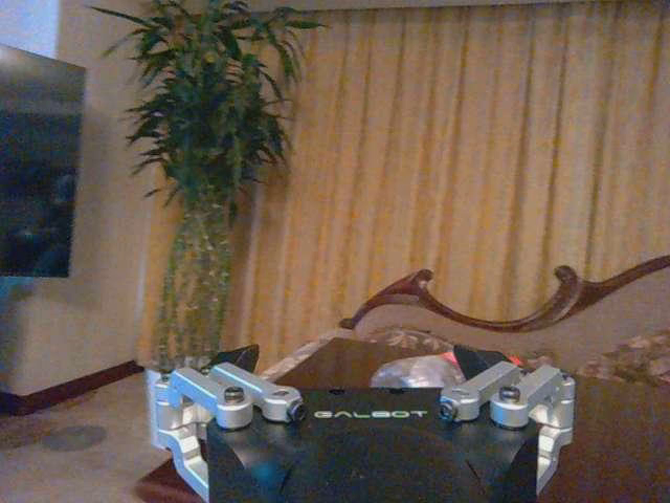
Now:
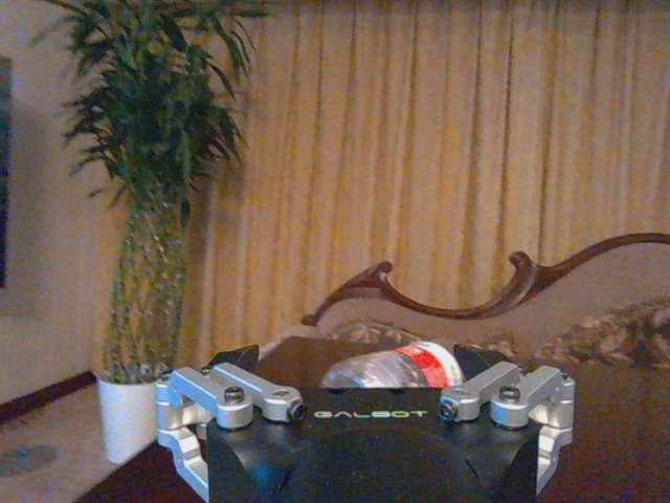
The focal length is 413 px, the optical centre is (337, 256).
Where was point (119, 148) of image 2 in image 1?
[176, 151]
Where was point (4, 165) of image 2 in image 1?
[74, 164]
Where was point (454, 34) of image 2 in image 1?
[505, 42]
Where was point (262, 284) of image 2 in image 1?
[302, 286]
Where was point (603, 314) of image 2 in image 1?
[654, 335]
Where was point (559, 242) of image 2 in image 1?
[609, 257]
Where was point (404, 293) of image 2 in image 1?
[443, 302]
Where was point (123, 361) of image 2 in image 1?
[169, 351]
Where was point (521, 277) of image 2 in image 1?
[566, 291]
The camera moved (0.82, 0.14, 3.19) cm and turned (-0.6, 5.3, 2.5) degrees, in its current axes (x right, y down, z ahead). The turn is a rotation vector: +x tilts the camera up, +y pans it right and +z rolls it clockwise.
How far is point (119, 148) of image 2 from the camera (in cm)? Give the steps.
Same point in image 1: (176, 151)
Lens distortion: small
With the camera's turn undone = (176, 151) rotated by (0.6, -5.3, -2.5) degrees = (125, 150)
Disparity in x = 125 - 119 = 6 px, too small to triangulate
Depth by eye ≈ 167.6 cm
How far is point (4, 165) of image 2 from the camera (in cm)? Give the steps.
Same point in image 1: (74, 164)
Lens distortion: small
With the camera's turn undone = (74, 164) rotated by (0.6, -5.3, -2.5) degrees = (12, 166)
Disparity in x = 12 - 4 = 8 px, too small to triangulate
Depth by eye ≈ 165.0 cm
